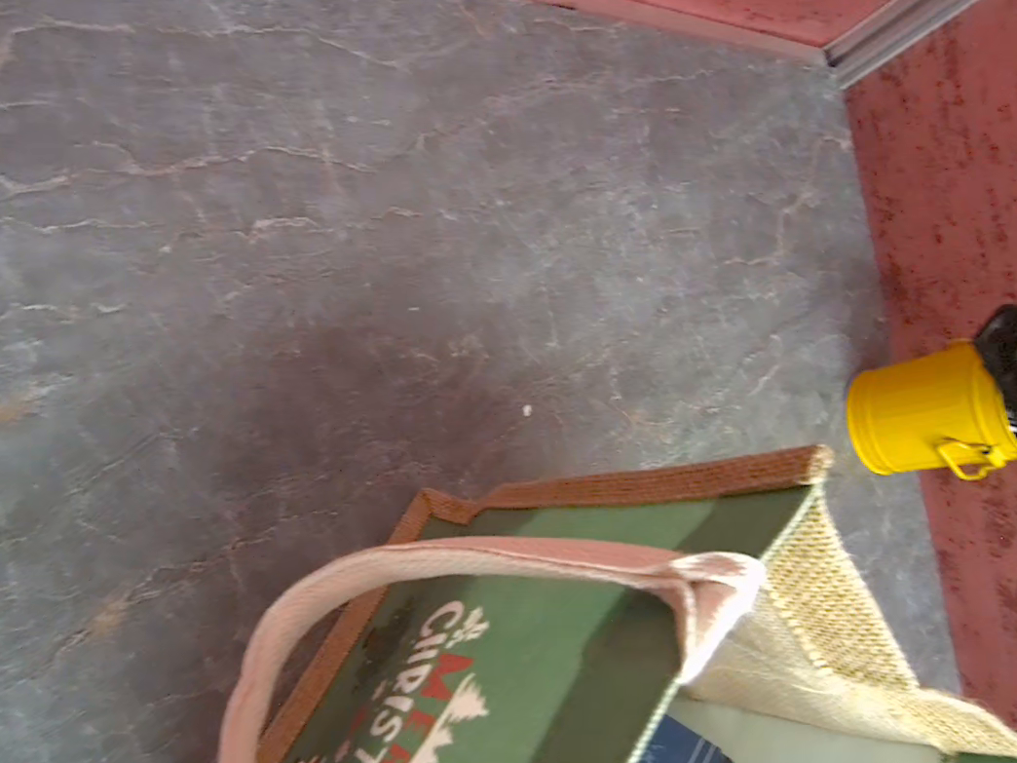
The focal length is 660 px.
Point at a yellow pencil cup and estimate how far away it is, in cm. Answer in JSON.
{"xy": [926, 416], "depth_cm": 53.9}
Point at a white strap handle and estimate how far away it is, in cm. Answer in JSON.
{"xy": [705, 587], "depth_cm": 16.5}
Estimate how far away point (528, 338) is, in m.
0.441
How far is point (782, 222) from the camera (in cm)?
58.4
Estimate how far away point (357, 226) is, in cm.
39.3
